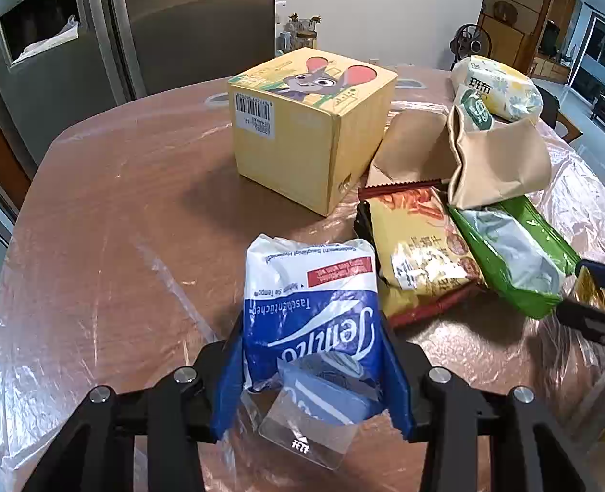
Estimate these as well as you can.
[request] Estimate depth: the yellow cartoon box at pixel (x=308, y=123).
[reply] ~0.140m
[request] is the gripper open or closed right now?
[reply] closed around a tissue pack
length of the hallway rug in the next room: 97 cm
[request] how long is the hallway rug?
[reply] the hallway rug is 97 cm long.
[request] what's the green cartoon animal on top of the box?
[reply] the cartoon animal on top of the box is actually grey with pink ears, not green.
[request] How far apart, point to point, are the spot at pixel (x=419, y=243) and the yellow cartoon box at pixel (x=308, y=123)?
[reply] ~0.083m
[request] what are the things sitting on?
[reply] they're on a brown table covered with clear plastic.
